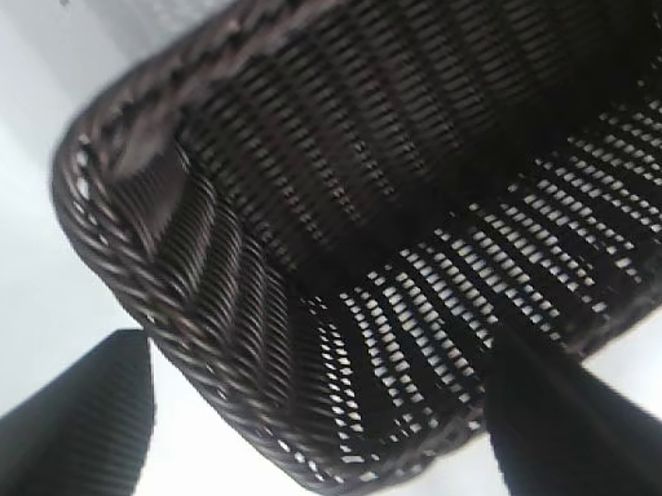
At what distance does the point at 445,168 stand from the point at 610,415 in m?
0.231

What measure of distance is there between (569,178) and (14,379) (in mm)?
284

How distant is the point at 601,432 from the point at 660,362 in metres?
0.360

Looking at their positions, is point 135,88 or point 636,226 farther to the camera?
point 636,226

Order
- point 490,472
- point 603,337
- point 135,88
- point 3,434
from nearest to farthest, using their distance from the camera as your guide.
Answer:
point 3,434 < point 135,88 < point 603,337 < point 490,472

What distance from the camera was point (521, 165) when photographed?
324mm

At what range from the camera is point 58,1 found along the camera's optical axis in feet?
0.866

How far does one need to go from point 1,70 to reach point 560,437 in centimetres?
25.8

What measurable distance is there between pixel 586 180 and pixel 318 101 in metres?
0.135

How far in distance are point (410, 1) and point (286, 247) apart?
0.404 feet

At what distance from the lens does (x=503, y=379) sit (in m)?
0.121

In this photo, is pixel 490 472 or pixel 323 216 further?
pixel 490 472

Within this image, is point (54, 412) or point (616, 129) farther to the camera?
point (616, 129)

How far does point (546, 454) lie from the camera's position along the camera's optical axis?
105 millimetres

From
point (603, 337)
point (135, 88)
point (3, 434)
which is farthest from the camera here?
point (603, 337)

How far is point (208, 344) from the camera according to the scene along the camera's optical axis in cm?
21.8

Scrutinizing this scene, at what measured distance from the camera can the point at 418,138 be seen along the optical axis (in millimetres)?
307

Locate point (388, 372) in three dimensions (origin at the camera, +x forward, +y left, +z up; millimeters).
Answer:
(292, -25, -54)

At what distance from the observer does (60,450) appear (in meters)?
0.073

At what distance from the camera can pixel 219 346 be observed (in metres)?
0.224

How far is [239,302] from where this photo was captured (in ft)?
0.852

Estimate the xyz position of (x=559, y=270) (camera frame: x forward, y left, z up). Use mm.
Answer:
(293, -99, -10)

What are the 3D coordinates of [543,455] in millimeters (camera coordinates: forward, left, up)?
(106, -33, -32)
